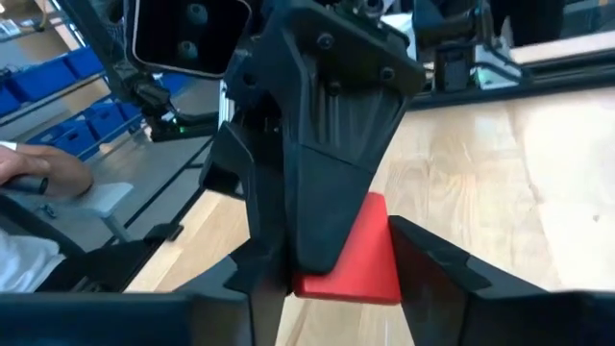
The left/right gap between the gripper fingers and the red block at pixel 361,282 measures 0.5 centimeters to the right.
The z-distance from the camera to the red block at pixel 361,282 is 9.0 centimeters.
